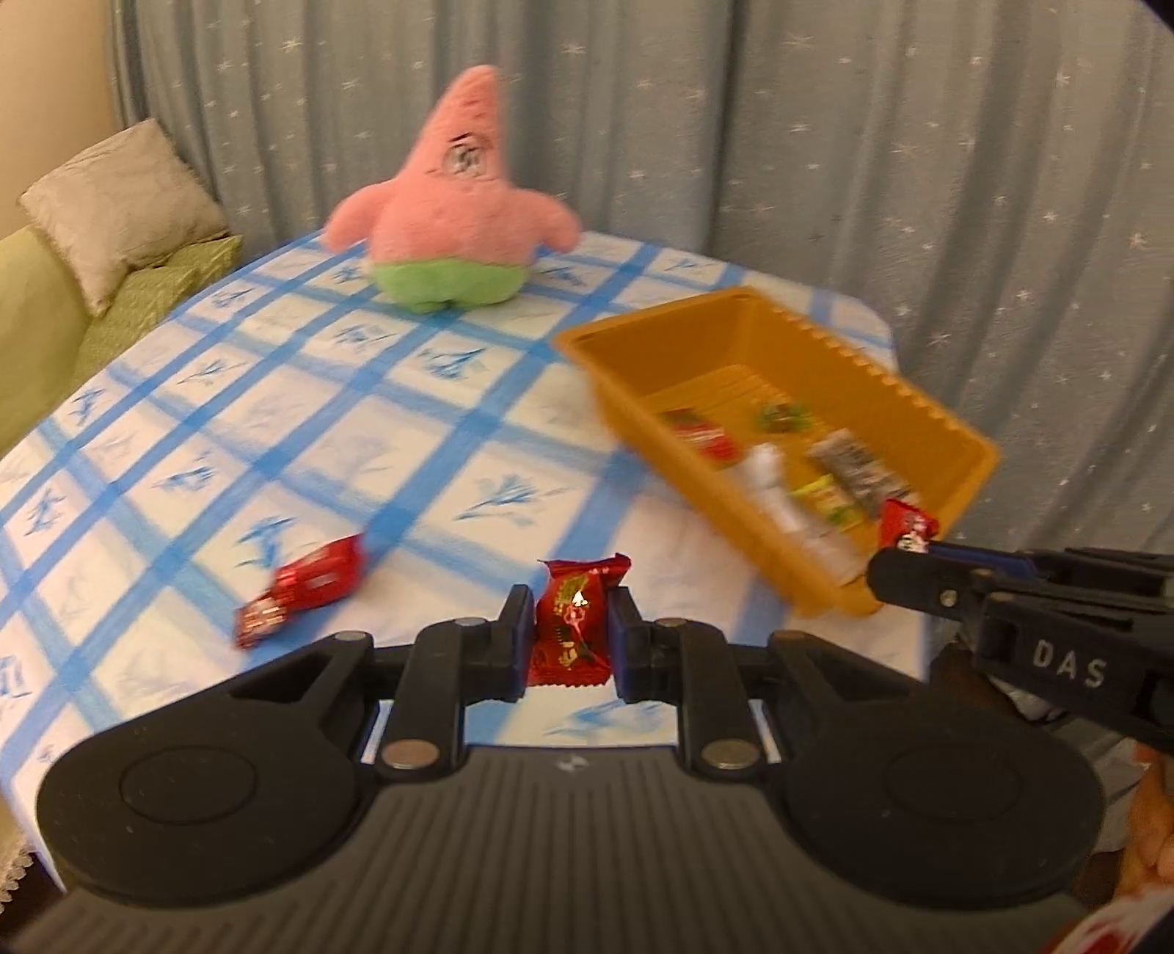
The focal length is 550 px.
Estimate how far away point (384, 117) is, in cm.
75.7
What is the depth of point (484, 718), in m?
0.246
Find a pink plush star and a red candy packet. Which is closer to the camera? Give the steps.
Pink plush star: at (450, 213), depth ≈ 43.9 cm
Red candy packet: at (574, 627), depth ≈ 14.2 cm
Comparison: 14.2 < 43.9
Answer: red candy packet
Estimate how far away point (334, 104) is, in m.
0.766
